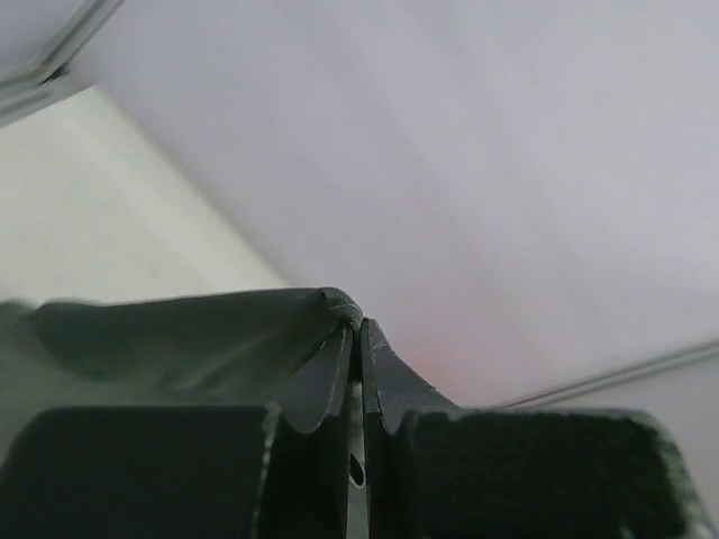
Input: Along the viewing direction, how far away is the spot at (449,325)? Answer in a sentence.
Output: The z-distance from the camera to the spot at (449,325) is 1.019 m.
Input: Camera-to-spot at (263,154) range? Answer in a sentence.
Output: The spot at (263,154) sits 0.820 m from the camera.
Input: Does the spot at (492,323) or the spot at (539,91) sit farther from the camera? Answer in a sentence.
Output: In this photo, of the spot at (492,323) and the spot at (539,91), the more distant one is the spot at (492,323).
